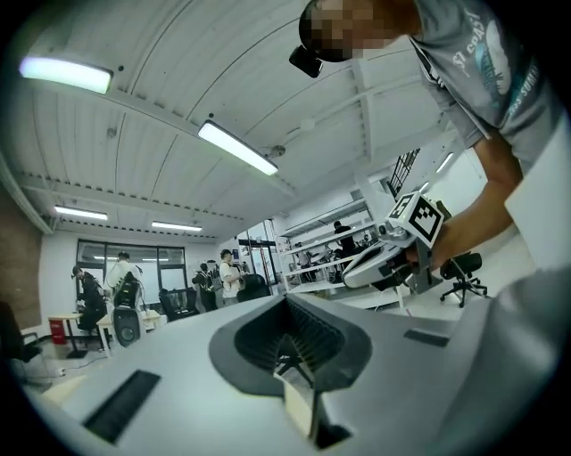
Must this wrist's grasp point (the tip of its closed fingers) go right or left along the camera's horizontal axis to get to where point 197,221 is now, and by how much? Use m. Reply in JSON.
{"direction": "left", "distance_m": 2.485}

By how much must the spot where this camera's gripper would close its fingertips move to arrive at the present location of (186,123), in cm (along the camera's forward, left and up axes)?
(106.2, 123.0, 135.3)

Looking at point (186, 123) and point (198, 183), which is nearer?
point (186, 123)

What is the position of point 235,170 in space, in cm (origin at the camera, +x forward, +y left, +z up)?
(221.6, 89.8, 103.8)

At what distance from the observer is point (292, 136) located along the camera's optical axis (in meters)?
1.855

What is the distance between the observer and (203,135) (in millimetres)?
1144

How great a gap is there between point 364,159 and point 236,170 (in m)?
2.803

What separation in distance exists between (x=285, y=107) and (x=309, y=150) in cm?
92.2

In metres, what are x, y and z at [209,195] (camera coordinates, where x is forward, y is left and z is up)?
(2.615, 1.628, 0.707)

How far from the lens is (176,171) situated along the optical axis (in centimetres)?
176.3

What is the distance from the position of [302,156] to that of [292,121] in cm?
75.4

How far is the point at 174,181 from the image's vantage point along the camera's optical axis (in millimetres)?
1924

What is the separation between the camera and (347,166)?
9.418 feet

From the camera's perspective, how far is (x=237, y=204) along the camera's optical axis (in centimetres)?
327.4

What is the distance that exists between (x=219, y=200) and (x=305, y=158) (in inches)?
83.07

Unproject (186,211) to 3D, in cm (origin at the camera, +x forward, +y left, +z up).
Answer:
(281.6, 240.3, 40.9)

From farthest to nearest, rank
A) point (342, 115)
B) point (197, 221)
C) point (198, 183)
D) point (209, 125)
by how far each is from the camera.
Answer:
point (197, 221) → point (198, 183) → point (342, 115) → point (209, 125)

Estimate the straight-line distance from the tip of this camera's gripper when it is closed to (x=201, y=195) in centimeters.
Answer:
310.0

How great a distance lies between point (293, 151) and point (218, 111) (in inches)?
53.53

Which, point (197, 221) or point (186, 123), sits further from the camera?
point (197, 221)

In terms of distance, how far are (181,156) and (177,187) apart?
0.771m

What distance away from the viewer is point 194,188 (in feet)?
7.465

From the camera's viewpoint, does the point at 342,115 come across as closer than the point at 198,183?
Yes

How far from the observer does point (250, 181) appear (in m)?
2.613

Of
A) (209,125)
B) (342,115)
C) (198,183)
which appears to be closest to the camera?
(209,125)

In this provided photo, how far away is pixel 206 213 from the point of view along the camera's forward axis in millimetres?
3198
